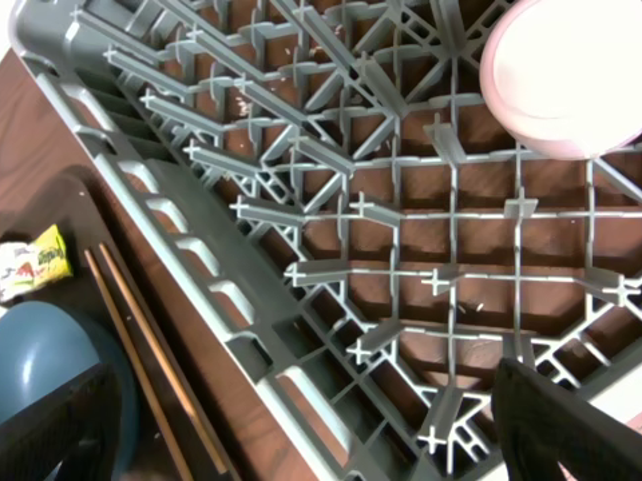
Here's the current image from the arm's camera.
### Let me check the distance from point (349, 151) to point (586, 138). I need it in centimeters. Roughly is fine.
17

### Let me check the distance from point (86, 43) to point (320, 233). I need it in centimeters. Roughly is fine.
27

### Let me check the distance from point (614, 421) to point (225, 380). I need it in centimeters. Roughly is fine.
33

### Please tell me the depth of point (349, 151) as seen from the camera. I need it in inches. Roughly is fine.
12

